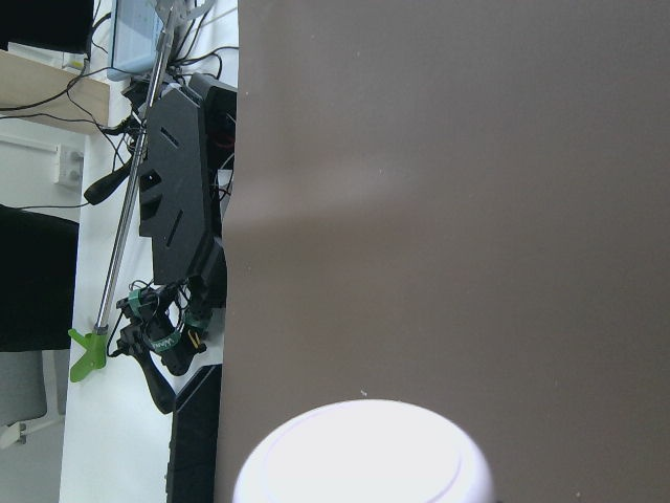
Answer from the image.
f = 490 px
Prompt: Depth to pixel [133, 240], please. Measure in mm. Just the number.
Response: 891

Prompt: Depth to pixel [150, 19], please. Measure in mm. Just the number.
Response: 728

Prompt: Pixel [316, 174] vs pixel [172, 358]: is the first one nearer the camera?
Response: yes

Prompt: Need the closer of pixel [573, 231] and pixel [347, 397] to the camera.
Response: pixel [573, 231]

Prompt: What distance separates pixel [159, 115] from the camera? Measure in mm. Just the number.
Response: 639

Prompt: Q: distance between pixel [150, 19] and pixel [172, 358]? Measure in mm. Just the number.
Response: 502

